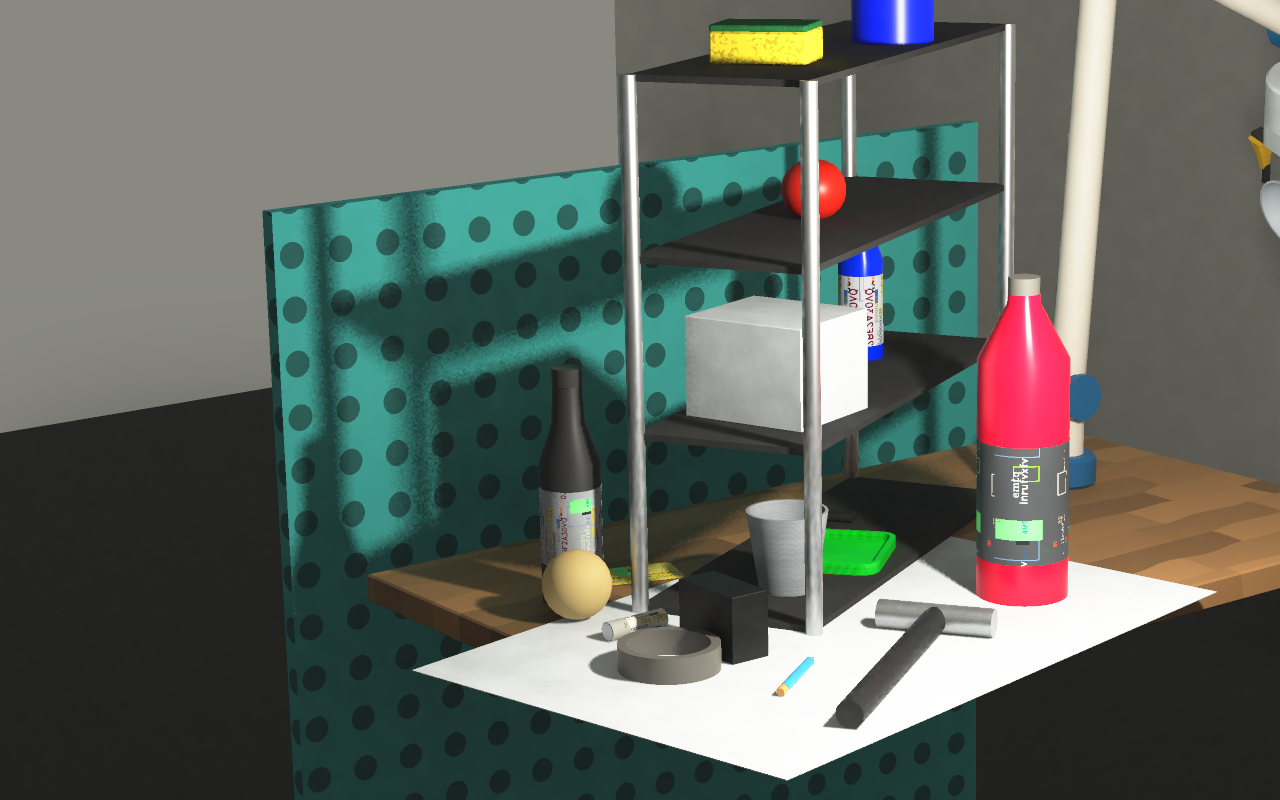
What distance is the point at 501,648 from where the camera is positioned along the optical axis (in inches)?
101.90

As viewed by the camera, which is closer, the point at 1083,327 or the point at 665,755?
the point at 1083,327

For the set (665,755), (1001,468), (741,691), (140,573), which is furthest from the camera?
(140,573)

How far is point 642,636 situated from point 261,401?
4879 mm

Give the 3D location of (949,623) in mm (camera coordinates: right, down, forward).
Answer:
(285, 206, 2585)

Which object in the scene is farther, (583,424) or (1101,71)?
(1101,71)

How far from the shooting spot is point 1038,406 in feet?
8.630

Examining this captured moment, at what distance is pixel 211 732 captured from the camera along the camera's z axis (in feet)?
15.908

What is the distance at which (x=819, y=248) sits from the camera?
2.526 m

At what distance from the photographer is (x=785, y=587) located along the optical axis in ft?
8.852

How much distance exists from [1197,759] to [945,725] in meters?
1.192

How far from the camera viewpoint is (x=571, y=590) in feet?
8.636

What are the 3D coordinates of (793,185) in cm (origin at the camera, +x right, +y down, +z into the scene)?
(15.1, -21.0, 275.8)

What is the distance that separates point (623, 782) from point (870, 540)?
553 millimetres

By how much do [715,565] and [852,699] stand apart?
0.478 meters

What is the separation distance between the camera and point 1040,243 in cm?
617.2

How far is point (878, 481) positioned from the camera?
3113 millimetres

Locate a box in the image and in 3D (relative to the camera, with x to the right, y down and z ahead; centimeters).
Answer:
[768,362], at (12.1, -3.5, 264.0)
